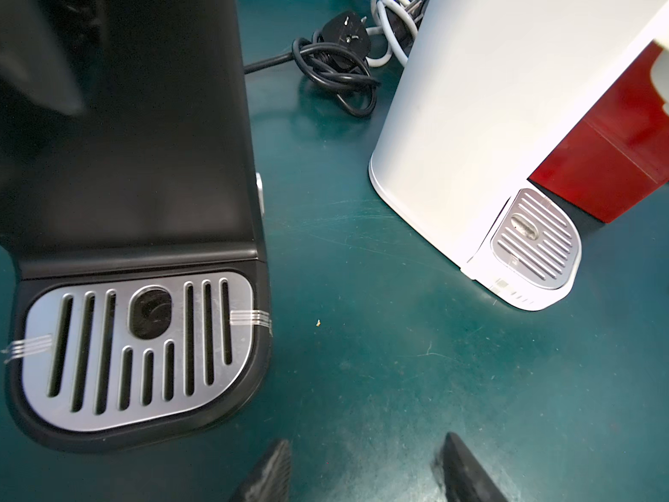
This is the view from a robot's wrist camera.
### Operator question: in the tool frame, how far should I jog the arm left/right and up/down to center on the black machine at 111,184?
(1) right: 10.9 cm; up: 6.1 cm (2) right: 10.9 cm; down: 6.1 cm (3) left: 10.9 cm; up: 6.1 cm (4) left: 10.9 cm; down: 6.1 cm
3

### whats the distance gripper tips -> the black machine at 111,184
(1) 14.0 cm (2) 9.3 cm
1

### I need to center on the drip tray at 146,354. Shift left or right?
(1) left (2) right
1

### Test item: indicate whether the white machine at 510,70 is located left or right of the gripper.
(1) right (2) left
1

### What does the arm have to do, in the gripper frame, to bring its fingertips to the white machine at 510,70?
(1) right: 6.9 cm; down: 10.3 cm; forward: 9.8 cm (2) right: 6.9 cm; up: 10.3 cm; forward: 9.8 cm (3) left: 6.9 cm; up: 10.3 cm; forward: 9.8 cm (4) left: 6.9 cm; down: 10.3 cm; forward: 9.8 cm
2

